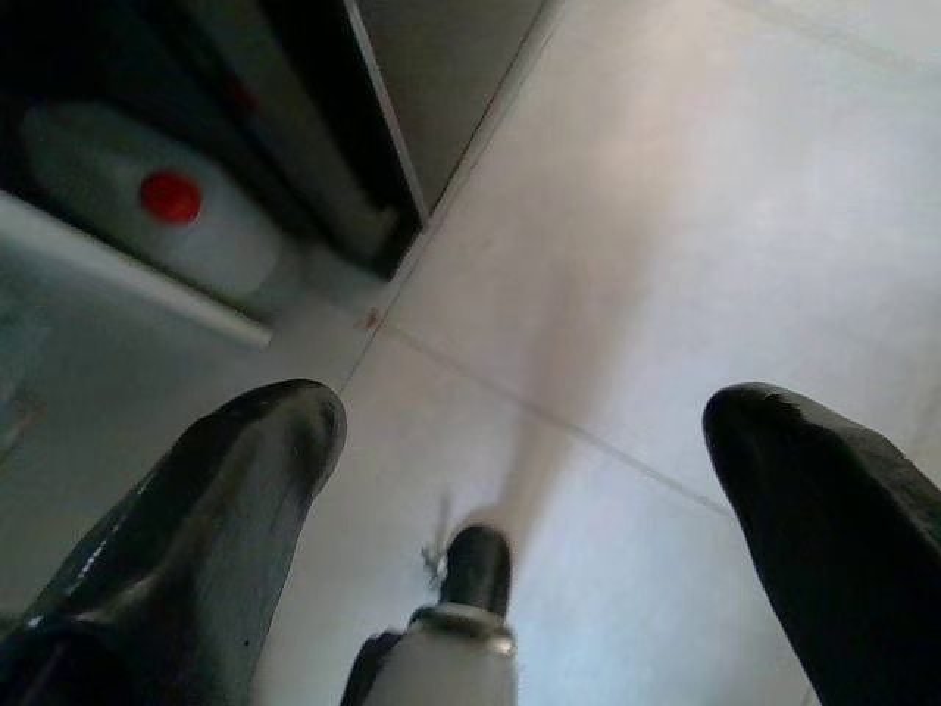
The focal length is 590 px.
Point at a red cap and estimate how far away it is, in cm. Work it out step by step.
Location: (163, 199)
Edge pixels: (156, 217), (186, 175)
Apparent size = sqrt((186 - 156)**2 + (217 - 175)**2) = 52 px
True size ~ 4.4 cm
Distance = focal length * true size / apparent size = 590 * 4.4 / 52 = 49.9 cm
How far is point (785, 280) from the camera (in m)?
0.653
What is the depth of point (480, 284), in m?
0.682
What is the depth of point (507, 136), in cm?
71.8
